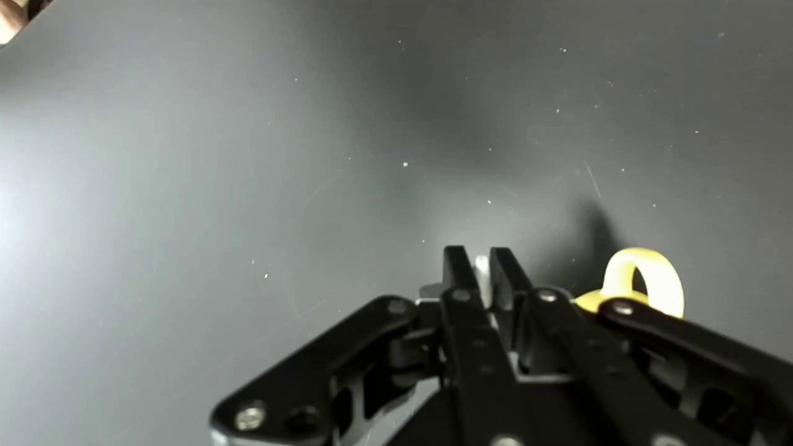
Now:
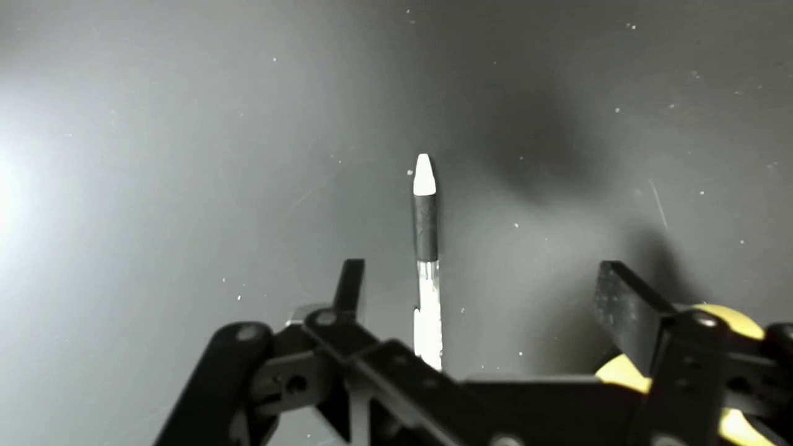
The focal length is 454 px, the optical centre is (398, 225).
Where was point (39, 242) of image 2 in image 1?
[87, 240]
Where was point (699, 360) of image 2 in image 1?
on the gripper
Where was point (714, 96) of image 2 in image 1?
[623, 98]
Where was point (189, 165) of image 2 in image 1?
[222, 167]
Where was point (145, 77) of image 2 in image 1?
[185, 97]
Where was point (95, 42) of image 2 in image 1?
[143, 70]
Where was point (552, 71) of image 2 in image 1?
[507, 83]
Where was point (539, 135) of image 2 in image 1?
[500, 131]
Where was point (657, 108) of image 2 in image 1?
[584, 108]
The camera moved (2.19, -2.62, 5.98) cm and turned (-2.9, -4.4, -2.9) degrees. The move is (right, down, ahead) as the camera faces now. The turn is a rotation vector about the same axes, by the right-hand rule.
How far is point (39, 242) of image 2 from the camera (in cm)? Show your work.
Match in image 1: (87, 240)
Lens distortion: small
Without the rotation = (87, 240) rotated by (2.9, 4.4, 2.9) degrees = (136, 203)
Parallax in x = 136 - 39 = 97 px
Pixels from centre = 136 - 398 = -262 px
Depth = (focal length * move right - pixels from centre * move ahead) / parallax = (454 * 2.19 - (-262) * 5.98) / 97 = (994.26 - (-1566.76)) / 97 = 2561.02 / 97 = 26.4 cm
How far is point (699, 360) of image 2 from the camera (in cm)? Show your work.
Match in image 1: it moves with the camera, so can't triangulate
Depth by eye ≈ 9.3 cm
